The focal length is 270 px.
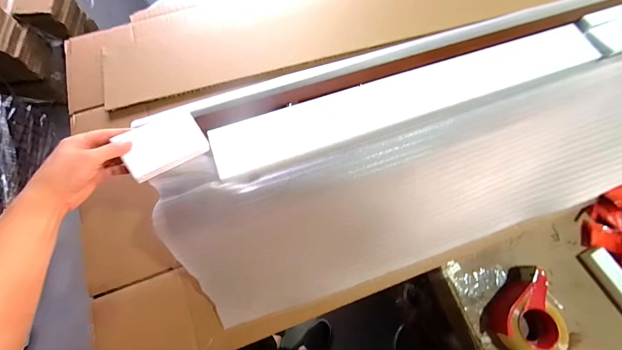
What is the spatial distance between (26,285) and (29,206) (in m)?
0.083

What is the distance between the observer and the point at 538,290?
55.6cm

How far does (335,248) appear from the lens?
53.6 cm

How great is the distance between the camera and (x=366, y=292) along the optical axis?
1.846 feet

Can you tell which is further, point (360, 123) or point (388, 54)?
point (388, 54)

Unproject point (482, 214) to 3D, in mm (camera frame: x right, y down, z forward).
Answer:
(374, 86, 578)

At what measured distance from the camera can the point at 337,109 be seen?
1.615 feet

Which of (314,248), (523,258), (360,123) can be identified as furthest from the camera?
(523,258)

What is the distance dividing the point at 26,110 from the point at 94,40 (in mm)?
873

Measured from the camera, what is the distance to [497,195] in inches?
22.30

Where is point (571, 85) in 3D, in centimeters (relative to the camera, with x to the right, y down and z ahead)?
(50.5, -17.3, 51.3)

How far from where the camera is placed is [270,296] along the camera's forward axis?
1.740ft

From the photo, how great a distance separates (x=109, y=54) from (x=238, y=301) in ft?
2.422

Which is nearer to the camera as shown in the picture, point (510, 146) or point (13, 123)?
point (510, 146)

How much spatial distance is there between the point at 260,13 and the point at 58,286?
1384 millimetres

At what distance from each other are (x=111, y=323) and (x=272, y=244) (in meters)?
0.338

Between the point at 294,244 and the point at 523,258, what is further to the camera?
the point at 523,258

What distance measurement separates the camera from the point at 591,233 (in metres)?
0.616

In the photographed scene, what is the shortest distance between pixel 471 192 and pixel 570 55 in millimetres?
346

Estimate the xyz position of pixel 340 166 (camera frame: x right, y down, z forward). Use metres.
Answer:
(0.051, -0.015, 0.464)

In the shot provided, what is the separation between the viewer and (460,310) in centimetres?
59.6

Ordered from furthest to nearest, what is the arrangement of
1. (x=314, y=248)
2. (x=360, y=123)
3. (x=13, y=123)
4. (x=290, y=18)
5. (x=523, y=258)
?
(x=13, y=123), (x=290, y=18), (x=523, y=258), (x=314, y=248), (x=360, y=123)

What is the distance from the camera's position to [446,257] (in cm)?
60.8
